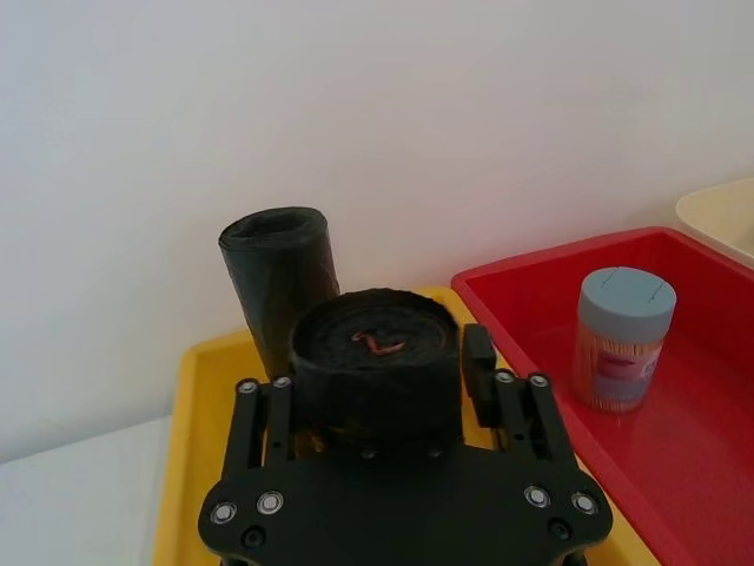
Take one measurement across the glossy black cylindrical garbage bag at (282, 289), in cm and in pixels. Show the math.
Physical size: about 4.5 cm
Opposite edges: (241, 304), (333, 271)
Apparent size = sqrt((333 - 241)^2 + (304 - 271)^2) = 98 px
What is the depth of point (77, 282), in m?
0.273
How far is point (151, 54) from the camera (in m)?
0.227
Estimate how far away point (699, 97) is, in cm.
36.1
